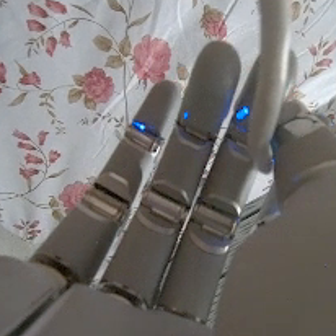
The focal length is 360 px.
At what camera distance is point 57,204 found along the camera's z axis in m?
0.687

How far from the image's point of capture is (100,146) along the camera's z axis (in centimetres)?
62.9

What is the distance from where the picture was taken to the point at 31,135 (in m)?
0.595

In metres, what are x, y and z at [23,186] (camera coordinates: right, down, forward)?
(-0.247, 0.035, 0.650)

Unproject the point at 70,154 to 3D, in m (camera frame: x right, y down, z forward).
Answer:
(-0.159, -0.017, 0.628)

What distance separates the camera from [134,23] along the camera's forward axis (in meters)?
0.525

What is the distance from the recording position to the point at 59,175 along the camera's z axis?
651 mm

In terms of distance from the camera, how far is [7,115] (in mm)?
569

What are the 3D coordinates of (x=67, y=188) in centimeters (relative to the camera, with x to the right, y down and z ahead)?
(-17.8, 3.8, 67.1)

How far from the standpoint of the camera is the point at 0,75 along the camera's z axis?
21.01 inches

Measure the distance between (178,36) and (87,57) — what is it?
131mm

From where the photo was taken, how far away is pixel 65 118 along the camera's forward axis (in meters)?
0.590

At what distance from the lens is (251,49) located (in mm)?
574
